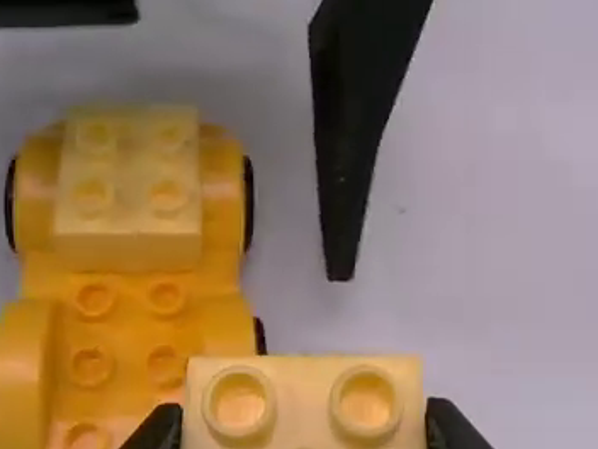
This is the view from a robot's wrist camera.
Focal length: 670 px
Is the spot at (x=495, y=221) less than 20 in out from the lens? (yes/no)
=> yes
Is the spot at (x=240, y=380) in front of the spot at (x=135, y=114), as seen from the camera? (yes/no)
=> yes
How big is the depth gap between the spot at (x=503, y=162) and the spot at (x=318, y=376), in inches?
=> about 5.4 in
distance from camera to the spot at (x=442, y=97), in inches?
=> about 9.4 in
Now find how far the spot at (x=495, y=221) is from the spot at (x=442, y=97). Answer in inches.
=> about 2.1 in
